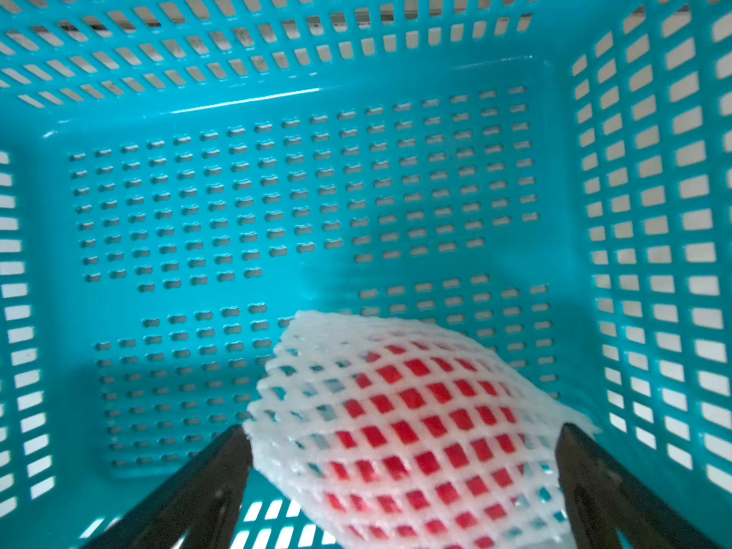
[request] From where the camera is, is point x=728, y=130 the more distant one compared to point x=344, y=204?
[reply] No
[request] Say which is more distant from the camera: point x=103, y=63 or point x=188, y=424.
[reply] Point x=188, y=424
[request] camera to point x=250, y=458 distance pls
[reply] 105 mm
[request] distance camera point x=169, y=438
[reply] 188 mm
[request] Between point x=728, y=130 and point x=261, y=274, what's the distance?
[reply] 198 mm
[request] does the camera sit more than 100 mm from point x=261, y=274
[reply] Yes
